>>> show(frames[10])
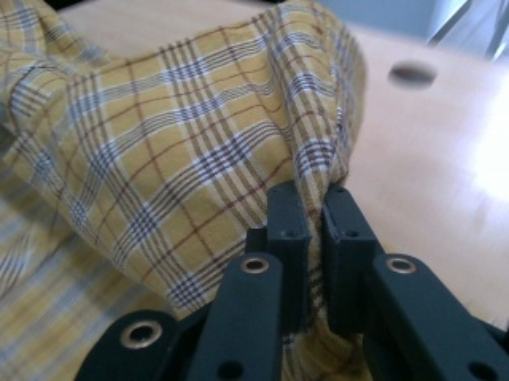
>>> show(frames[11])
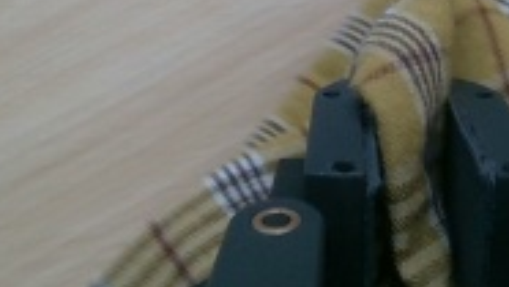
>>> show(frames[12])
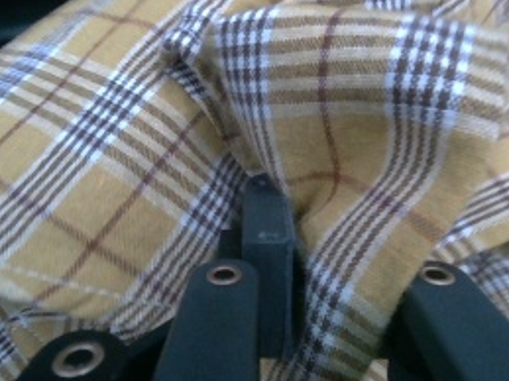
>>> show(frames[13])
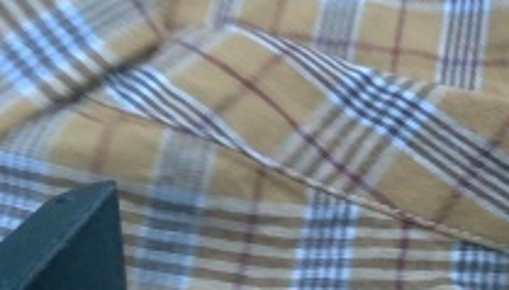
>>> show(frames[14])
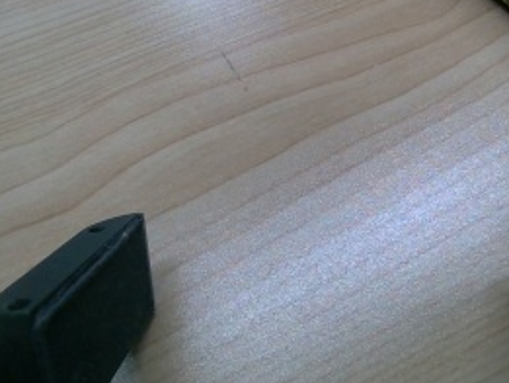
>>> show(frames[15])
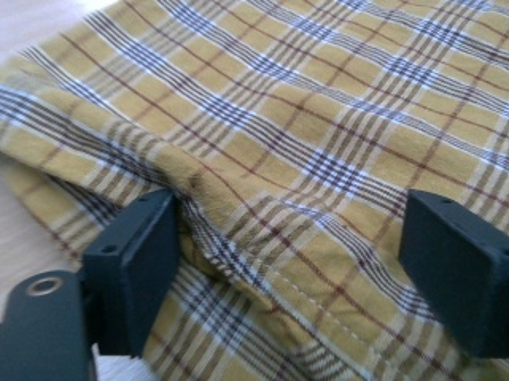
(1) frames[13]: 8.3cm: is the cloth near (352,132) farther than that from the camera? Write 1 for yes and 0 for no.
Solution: 1
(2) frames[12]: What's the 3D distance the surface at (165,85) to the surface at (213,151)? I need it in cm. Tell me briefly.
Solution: ~2.2cm
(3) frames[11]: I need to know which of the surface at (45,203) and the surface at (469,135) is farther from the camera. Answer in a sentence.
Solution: The surface at (45,203) is more distant.
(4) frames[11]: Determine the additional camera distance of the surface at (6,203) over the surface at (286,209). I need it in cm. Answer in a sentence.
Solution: It's 6.8cm deeper.
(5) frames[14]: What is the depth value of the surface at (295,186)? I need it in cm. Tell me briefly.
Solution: Roughly 11.4cm from the viewpoint.
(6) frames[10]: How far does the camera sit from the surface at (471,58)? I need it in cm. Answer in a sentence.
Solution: The surface at (471,58) sits about 39.1cm away.
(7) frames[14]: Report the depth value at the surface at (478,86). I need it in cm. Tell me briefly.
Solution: 12.5cm or so.
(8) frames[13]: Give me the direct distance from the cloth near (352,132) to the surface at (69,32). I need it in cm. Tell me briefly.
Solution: About 6.9cm.
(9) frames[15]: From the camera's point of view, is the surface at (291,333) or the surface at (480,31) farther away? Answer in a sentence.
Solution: The surface at (480,31) is farther.
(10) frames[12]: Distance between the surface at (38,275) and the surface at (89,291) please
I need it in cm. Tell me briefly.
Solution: Around 1.2cm, point to point.
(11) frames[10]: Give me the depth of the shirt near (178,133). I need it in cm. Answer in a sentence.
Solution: It's roughly 16.0cm from the lens.
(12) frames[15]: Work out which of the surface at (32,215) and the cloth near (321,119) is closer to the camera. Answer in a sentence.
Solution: The surface at (32,215) is the nearer one.
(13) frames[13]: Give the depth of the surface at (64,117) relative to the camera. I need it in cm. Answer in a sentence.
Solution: The depth is 11.8cm.
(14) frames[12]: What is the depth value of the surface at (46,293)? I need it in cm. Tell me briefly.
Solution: 9.9cm from the camera.
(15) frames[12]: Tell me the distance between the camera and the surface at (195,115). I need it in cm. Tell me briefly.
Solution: Around 11.6cm.
